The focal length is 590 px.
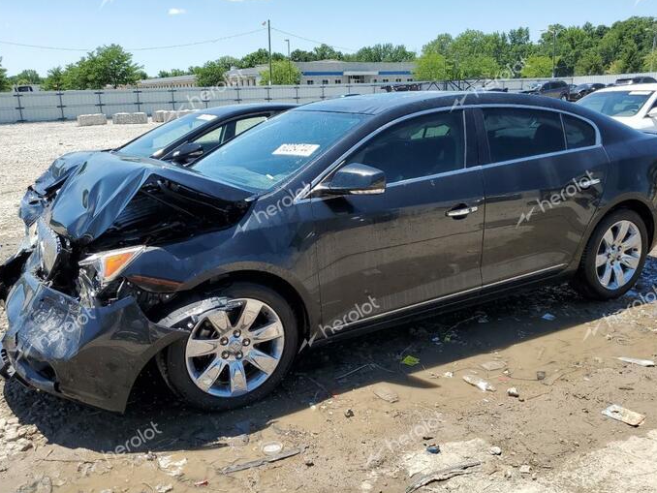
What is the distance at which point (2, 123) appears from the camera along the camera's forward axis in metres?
36.6

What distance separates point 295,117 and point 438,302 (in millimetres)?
1760

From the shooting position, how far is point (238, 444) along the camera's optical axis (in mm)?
3183

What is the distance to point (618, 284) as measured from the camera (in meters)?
4.99

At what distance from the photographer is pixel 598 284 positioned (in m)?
4.86

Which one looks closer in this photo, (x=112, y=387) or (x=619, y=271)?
(x=112, y=387)

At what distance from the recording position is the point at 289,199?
349 cm

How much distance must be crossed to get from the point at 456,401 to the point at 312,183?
160cm

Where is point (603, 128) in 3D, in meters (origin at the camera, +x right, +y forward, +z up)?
(2.26, 4.79, 0.97)

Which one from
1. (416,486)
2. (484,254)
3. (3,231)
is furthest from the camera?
(3,231)

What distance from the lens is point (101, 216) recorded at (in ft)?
10.6

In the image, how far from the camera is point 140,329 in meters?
3.06

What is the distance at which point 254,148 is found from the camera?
4.24 meters

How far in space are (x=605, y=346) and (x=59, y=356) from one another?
143 inches

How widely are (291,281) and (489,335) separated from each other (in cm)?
187

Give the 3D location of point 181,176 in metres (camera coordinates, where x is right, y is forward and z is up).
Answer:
(-0.81, 3.28, 0.39)

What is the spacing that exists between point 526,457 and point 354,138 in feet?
6.90

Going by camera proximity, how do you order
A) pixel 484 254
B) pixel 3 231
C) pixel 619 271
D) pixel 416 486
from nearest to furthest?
pixel 416 486 < pixel 484 254 < pixel 619 271 < pixel 3 231

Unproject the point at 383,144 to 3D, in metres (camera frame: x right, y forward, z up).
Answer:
(0.36, 3.84, 0.66)

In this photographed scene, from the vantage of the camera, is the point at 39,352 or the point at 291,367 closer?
the point at 39,352

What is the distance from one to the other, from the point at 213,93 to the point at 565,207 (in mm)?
36379

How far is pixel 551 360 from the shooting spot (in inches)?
162

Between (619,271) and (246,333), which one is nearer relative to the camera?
(246,333)
